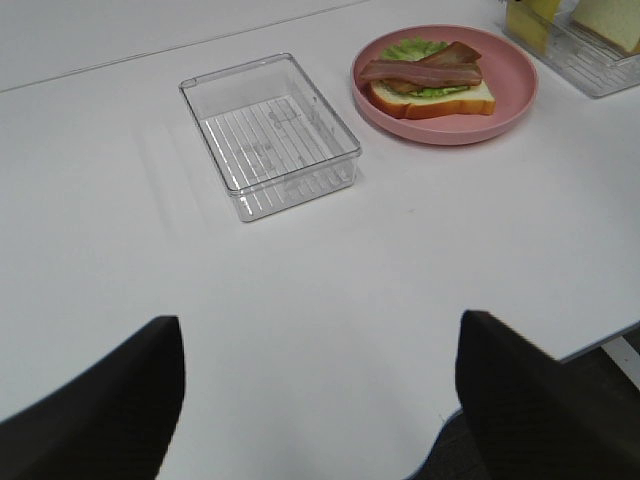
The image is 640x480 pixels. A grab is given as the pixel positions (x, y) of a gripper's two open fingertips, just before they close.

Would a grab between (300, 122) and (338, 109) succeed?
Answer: Yes

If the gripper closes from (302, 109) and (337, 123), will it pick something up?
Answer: No

